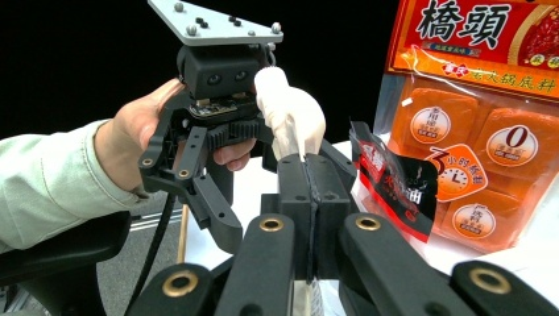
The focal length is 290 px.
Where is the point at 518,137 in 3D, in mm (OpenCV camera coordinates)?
(208, -18, 247)

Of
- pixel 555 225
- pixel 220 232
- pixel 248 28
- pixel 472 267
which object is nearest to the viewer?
pixel 472 267

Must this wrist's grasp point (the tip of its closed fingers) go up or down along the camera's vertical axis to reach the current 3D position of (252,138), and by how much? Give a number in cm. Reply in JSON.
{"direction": "up", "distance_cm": 2.2}

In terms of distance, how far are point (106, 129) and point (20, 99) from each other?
71.3 centimetres

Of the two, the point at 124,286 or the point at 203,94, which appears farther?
the point at 124,286

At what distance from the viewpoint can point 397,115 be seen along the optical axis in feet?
0.970

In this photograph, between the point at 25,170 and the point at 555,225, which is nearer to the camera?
the point at 25,170

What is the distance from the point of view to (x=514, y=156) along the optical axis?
9.91 inches

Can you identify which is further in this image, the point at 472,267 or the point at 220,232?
the point at 220,232

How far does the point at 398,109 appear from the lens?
29.3 cm

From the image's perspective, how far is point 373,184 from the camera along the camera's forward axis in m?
0.268

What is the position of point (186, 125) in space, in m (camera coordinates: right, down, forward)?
(-0.062, -0.022, 0.191)

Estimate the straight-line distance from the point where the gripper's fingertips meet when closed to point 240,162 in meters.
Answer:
0.135

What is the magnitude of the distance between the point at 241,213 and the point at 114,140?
0.183 m

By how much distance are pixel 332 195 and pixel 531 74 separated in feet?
0.869

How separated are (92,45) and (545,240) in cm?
97.4

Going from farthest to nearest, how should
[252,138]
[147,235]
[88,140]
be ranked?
[147,235], [88,140], [252,138]

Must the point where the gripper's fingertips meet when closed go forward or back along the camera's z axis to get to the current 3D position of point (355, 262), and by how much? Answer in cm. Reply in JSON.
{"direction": "back", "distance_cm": 4.8}

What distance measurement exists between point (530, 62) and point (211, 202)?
0.279m

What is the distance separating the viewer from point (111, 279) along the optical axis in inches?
44.15

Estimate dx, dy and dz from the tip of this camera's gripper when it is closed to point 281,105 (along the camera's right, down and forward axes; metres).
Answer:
(-0.008, -0.029, 0.010)

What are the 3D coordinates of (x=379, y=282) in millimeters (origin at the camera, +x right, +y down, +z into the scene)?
(19, 23, 53)

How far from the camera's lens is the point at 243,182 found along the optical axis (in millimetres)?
438

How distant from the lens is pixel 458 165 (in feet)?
0.906

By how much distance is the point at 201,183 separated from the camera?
0.147 meters

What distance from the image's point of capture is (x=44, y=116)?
787 millimetres

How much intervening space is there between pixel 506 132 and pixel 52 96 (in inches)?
38.53
